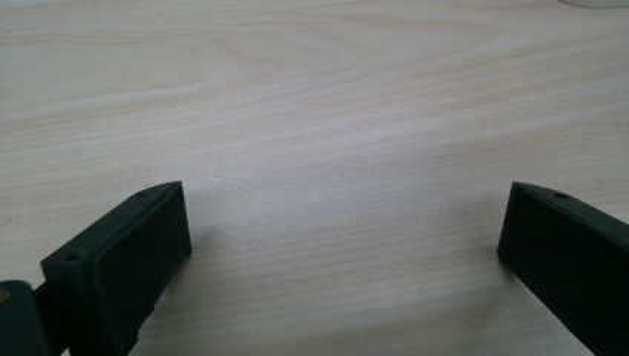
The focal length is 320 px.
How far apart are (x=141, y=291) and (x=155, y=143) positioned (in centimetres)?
6.2

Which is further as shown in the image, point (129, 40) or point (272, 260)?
point (129, 40)

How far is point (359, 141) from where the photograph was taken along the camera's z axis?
113mm

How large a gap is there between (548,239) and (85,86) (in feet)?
0.52

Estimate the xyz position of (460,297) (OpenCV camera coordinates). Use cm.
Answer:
(4.1, 3.4, 9.1)

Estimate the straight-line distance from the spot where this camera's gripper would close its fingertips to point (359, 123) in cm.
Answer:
2.8

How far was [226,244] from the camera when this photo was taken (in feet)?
0.32

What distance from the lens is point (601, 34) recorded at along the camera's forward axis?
134 mm

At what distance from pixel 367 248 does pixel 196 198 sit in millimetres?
57

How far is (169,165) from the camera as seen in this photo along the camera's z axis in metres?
0.11

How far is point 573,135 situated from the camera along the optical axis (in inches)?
4.46

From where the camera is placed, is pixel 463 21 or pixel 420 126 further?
pixel 463 21

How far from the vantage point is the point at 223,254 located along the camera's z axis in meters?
0.10

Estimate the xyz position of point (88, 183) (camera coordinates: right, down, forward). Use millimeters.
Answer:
(-76, 2, 107)

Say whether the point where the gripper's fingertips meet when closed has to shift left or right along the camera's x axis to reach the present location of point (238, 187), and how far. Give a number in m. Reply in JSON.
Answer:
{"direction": "left", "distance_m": 0.035}

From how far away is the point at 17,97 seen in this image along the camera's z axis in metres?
0.12

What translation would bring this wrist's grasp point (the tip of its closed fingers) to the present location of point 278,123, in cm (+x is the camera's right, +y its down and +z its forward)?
(-2.3, -2.7, 0.3)

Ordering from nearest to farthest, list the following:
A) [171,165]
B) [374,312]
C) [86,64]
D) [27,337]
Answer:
[27,337]
[374,312]
[171,165]
[86,64]

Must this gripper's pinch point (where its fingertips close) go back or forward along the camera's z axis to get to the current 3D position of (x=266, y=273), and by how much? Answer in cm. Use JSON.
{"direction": "back", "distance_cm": 1.9}

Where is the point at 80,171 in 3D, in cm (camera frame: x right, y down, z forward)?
(-8.0, -0.2, 10.9)

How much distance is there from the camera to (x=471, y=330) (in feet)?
0.29

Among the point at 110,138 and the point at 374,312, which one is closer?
the point at 374,312

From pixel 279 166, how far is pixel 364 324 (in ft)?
0.18

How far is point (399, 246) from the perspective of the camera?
0.10 meters

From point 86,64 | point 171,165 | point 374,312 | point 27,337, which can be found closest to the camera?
point 27,337

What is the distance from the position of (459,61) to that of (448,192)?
0.193 ft
